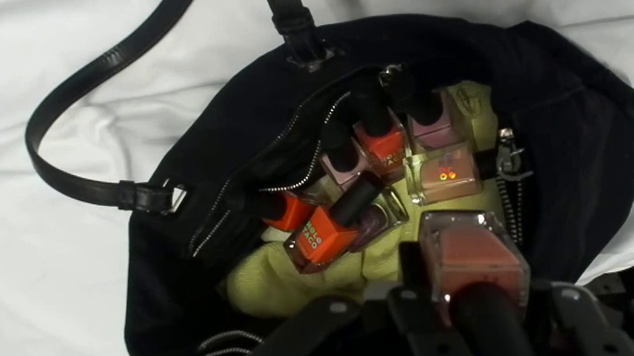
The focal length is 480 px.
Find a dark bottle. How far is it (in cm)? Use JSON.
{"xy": [374, 222], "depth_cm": 31.1}
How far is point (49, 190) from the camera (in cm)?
41.5
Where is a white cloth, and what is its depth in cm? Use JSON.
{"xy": [36, 276], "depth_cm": 47.8}
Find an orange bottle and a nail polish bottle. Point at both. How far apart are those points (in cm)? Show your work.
Orange bottle: pixel (320, 238), depth ≈ 29.7 cm
Nail polish bottle: pixel (481, 253), depth ≈ 14.0 cm
Difference in the image plane ≈ 6.5 cm
Depth difference = 29.7 − 14.0 = 15.7 cm
Total distance = √(difference in the image plane² + depth difference²) = √(6.5² + 15.7²) = 17.0 cm
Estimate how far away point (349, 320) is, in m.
0.115
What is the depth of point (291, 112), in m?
0.271
